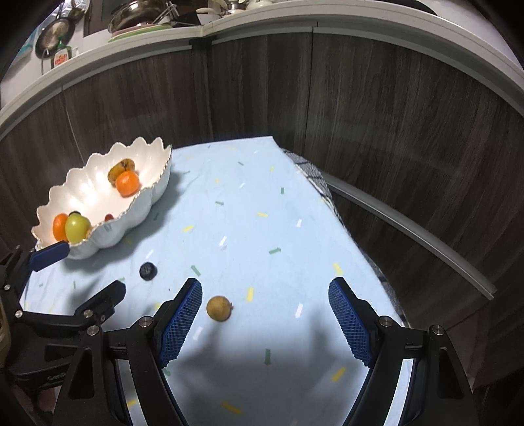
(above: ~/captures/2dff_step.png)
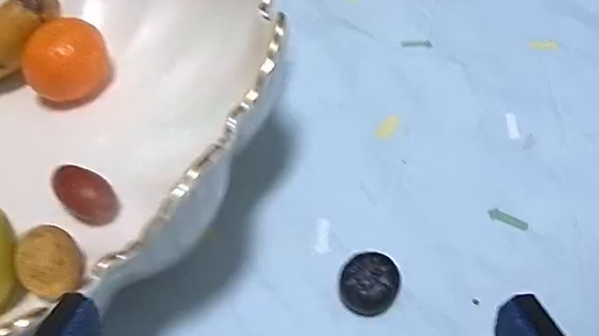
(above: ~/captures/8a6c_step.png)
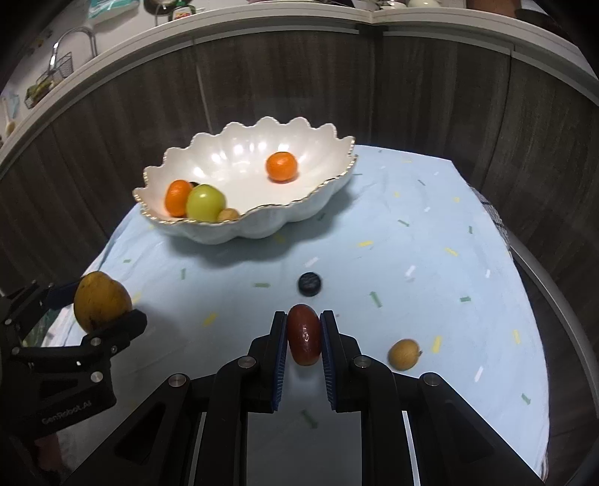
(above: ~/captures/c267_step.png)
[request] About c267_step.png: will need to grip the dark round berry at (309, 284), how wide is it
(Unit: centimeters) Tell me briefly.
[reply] I'd put it at 2.1cm.
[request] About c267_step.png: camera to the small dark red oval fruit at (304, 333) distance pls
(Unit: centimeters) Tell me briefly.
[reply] 10.5cm, roughly.
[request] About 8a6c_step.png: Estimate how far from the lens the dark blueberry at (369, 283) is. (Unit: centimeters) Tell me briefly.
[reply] Roughly 17.2cm.
